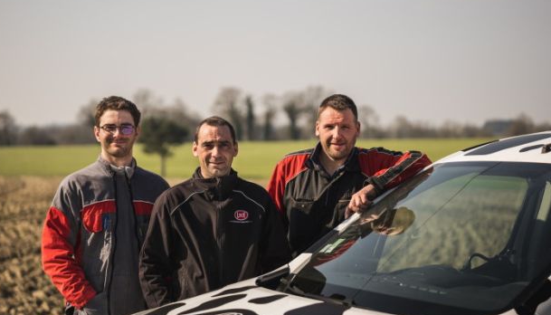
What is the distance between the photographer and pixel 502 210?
434cm

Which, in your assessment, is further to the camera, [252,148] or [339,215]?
[252,148]

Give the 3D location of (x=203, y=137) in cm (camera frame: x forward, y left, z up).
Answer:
(388, 45, 13)

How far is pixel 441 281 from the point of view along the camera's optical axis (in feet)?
9.13

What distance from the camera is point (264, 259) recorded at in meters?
3.86

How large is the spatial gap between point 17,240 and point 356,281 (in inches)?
545

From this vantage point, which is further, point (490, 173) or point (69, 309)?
point (69, 309)

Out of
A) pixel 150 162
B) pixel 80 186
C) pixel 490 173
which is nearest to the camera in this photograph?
pixel 490 173

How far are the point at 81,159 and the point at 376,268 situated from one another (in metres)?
65.6

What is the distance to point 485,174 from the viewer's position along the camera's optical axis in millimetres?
3242

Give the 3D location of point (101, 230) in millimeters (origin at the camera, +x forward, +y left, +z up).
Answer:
(4174, 1168, -490)

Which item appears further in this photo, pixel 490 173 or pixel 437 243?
pixel 437 243

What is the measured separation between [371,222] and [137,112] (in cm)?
196

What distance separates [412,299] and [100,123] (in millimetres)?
2608

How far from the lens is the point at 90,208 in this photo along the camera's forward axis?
416 centimetres

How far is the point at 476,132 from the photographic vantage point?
6018 cm

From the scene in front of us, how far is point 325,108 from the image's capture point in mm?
4559

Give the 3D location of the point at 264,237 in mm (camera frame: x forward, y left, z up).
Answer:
(3895, 68, -499)

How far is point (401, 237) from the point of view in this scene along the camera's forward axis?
3254 mm

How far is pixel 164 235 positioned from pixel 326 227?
3.95 feet

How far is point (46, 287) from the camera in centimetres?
966

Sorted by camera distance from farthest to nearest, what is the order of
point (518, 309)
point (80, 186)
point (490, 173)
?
point (80, 186)
point (490, 173)
point (518, 309)

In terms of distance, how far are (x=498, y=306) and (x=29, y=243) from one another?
13865mm
